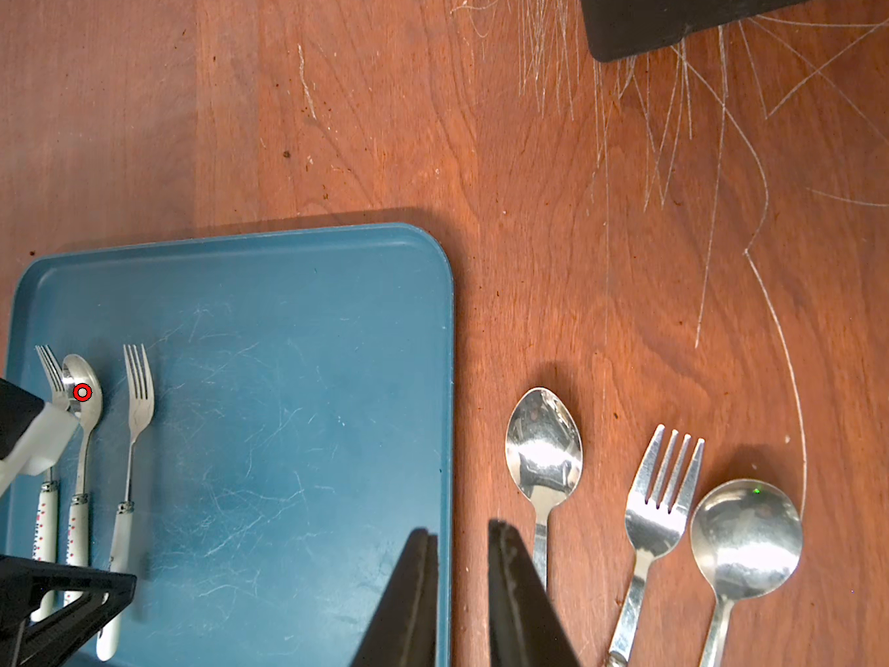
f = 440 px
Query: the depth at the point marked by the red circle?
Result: Approximately 12.1 inches
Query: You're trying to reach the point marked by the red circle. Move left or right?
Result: Left
